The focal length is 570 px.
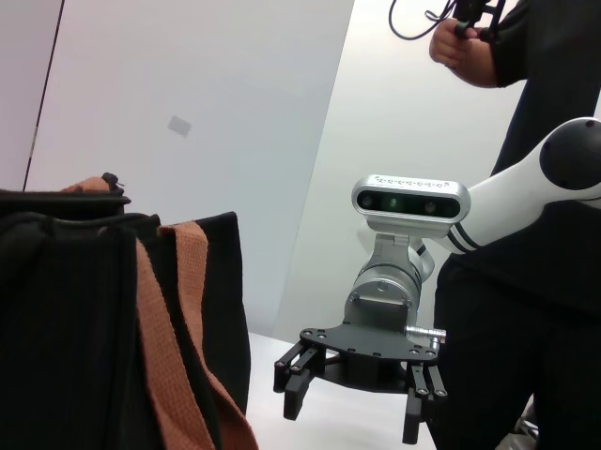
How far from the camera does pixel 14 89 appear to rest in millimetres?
764

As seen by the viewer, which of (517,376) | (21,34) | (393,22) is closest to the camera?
(21,34)

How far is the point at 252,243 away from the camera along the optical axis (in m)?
0.84

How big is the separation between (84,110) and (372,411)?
0.57m

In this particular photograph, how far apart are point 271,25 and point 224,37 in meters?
0.07

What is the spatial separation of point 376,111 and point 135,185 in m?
1.19

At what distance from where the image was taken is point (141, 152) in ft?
2.73

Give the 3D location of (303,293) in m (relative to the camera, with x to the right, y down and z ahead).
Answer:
(0.033, 0.228, 1.952)

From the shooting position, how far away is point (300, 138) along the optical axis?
2.692ft

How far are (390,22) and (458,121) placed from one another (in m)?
0.38

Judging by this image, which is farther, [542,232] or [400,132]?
[400,132]

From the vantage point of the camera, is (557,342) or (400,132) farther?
(400,132)

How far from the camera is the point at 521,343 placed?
2.866ft

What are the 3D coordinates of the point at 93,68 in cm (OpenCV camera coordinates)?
(-28.7, -22.7, 82.4)

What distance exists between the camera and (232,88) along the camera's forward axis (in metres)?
0.82

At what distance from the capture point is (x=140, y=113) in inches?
32.55

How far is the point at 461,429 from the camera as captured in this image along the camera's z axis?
3.060 ft
